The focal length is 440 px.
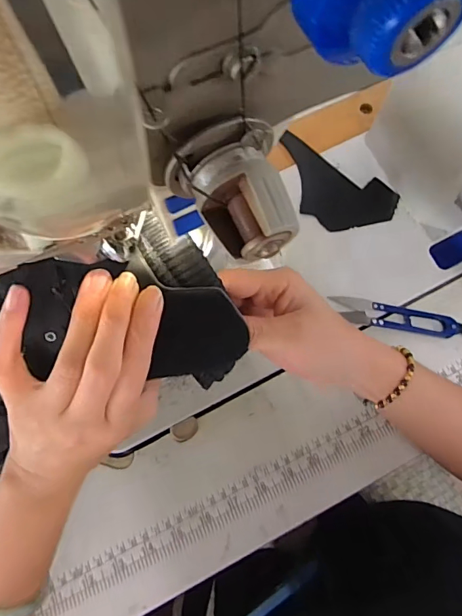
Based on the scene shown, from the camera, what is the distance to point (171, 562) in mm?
364

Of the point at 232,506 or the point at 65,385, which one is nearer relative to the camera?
the point at 65,385

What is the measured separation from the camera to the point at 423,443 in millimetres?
334

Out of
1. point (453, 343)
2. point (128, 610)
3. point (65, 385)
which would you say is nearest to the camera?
point (65, 385)

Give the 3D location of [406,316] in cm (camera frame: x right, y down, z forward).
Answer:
(16.8, 0.8, 41.0)

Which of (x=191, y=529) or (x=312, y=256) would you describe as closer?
(x=191, y=529)

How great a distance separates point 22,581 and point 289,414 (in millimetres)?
224

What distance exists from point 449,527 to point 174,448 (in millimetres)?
353

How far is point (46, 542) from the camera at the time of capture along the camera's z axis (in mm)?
283

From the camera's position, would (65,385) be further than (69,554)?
No

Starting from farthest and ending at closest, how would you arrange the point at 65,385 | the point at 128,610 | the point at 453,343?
the point at 453,343 > the point at 128,610 > the point at 65,385

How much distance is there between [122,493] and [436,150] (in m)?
0.394

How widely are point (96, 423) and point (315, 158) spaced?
1.119ft

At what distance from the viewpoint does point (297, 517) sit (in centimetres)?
36.4

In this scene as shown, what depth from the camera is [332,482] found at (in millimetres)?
371

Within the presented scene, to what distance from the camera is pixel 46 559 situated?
284 mm

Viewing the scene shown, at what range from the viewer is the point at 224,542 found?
14.30 inches

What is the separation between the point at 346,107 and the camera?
0.472 metres

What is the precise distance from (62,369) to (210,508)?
0.219 m

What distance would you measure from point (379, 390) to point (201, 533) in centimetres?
19.3

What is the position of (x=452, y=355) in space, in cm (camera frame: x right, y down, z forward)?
(20.7, 4.4, 39.8)

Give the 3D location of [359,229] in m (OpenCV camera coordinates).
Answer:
(0.130, -0.079, 0.433)

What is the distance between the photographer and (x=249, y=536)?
36.3 cm
